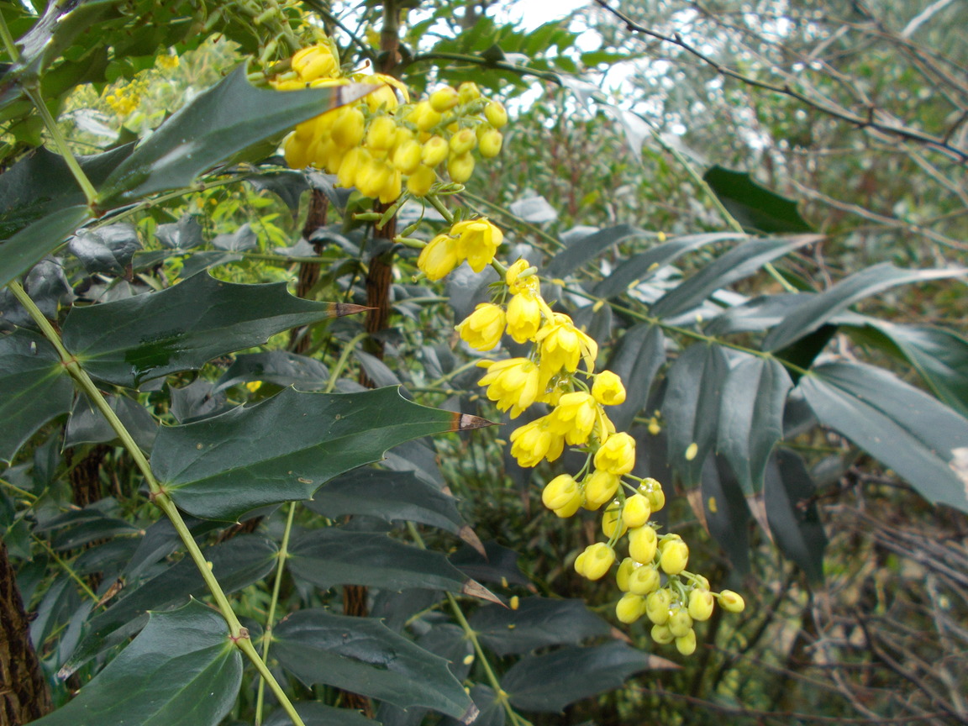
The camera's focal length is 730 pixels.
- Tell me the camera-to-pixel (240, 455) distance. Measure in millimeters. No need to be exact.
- 206 mm
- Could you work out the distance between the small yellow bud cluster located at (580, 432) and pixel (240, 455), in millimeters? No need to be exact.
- 96 mm
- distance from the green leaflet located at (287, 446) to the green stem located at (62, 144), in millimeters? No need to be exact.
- 96 mm
